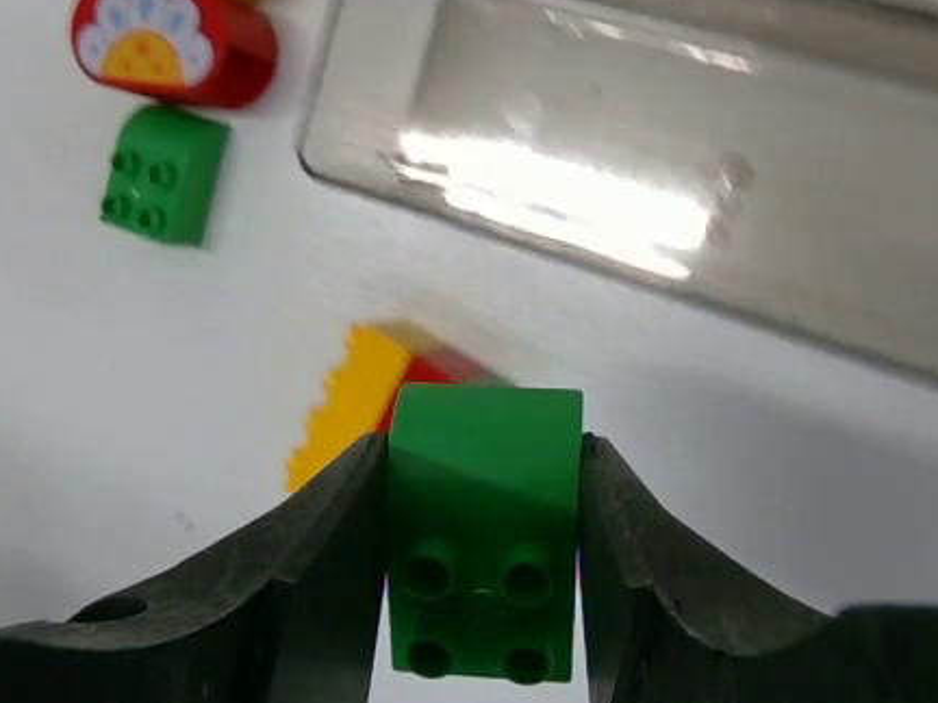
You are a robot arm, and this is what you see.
**Question:** Poking the small green plastic brick at <166, 157> so it moves away from the image's vertical centre line: left or right side?
**Answer:** right

**Question:** If the larger green brick at <480, 456> rolls and bumps the small green plastic brick at <166, 157>, does the small green plastic brick at <166, 157> get pushed left or right as the camera sees it?
**Answer:** left

